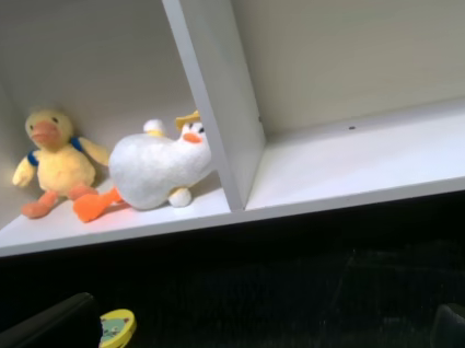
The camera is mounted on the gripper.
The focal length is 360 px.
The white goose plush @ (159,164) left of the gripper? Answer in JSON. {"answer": true}
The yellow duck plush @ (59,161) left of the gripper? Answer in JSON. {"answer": true}
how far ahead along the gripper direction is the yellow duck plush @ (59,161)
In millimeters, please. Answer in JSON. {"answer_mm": 326}
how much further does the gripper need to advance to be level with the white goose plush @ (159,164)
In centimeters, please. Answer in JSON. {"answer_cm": 24}
